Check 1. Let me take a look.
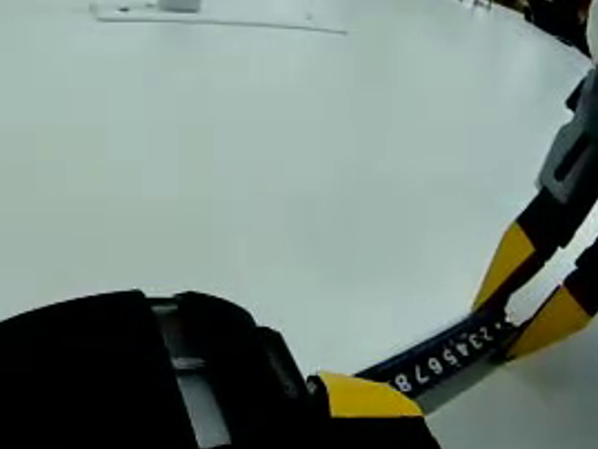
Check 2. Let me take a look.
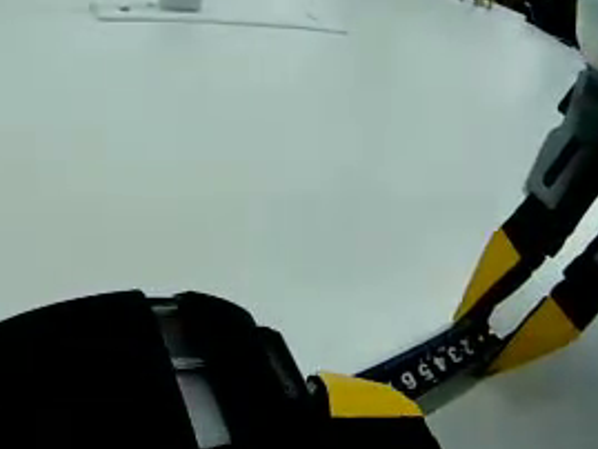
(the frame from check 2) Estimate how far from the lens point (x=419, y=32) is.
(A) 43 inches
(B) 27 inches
B

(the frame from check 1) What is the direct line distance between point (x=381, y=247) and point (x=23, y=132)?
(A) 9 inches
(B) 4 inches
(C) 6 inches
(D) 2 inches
A

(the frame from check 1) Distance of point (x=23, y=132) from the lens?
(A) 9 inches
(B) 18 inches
A

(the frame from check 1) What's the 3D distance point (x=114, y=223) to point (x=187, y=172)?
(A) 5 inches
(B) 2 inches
B

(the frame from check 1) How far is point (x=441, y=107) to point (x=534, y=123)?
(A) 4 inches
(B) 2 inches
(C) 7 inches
C

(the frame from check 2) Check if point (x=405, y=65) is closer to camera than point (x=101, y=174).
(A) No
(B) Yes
A

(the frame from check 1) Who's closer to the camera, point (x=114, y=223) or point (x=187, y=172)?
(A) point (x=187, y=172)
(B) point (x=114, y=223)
B

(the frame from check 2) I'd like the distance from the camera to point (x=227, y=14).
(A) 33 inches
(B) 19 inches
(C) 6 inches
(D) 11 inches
B

